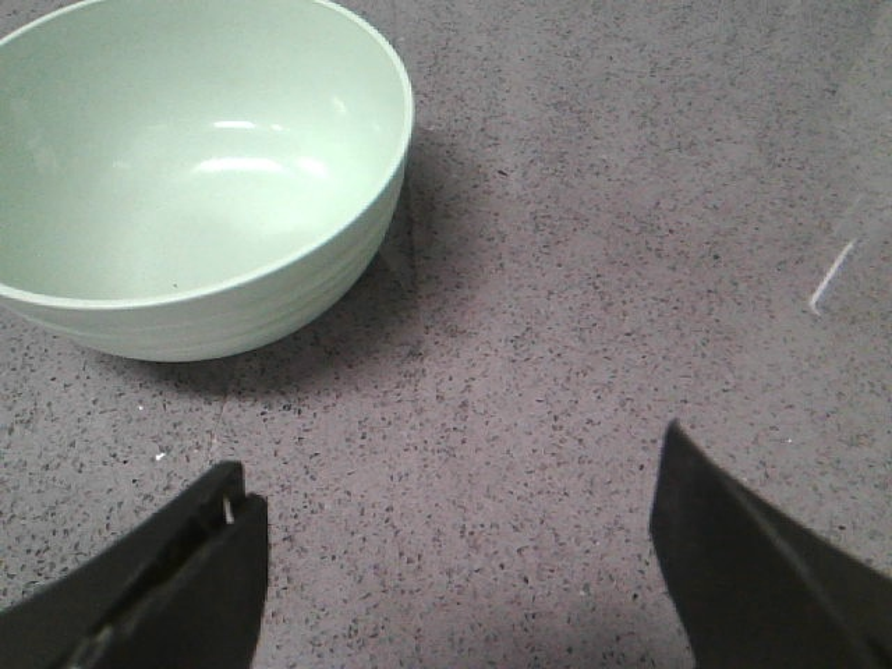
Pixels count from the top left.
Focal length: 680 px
Check the distance from my fingertips to the bowl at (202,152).
Answer:
0.310 m
